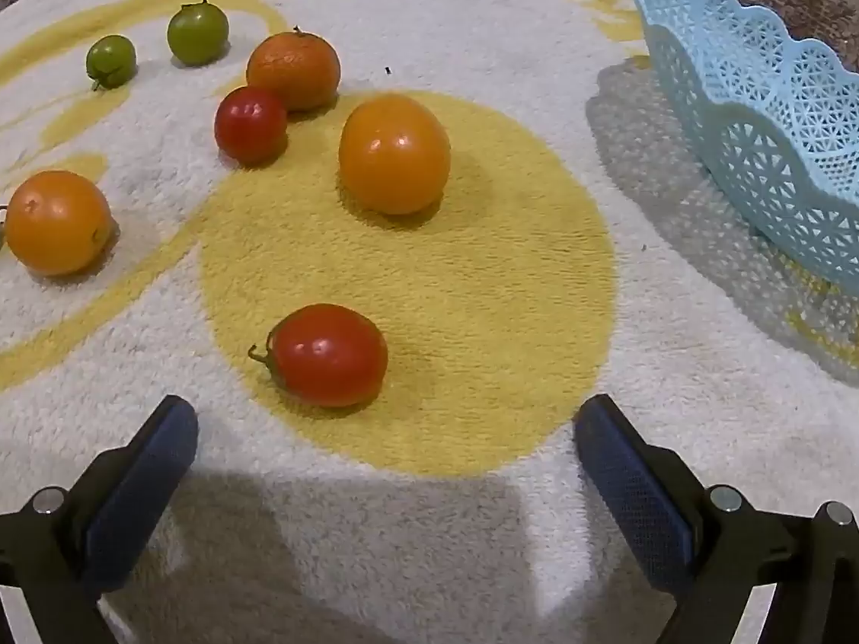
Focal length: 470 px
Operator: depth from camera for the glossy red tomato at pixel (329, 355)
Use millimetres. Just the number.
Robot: 100
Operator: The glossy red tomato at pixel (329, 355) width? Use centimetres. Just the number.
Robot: 2.8
